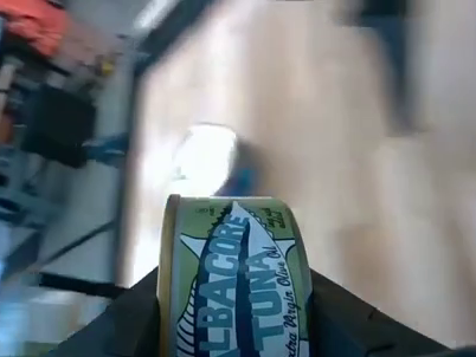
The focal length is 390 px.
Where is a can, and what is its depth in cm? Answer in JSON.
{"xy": [233, 289], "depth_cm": 8.0}
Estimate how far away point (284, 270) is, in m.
0.082
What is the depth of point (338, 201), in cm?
29.1
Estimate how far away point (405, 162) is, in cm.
25.8
